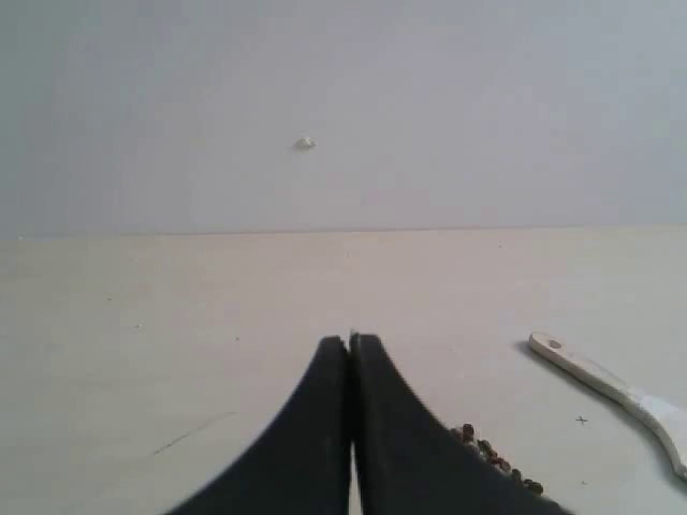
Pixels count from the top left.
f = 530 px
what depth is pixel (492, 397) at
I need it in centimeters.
About 44.4 centimetres.
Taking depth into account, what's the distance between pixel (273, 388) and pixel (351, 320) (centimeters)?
About 12.8 centimetres.
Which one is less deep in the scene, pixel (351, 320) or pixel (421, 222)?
Pixel (351, 320).
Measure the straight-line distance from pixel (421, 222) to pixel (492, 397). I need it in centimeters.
About 35.7 centimetres.
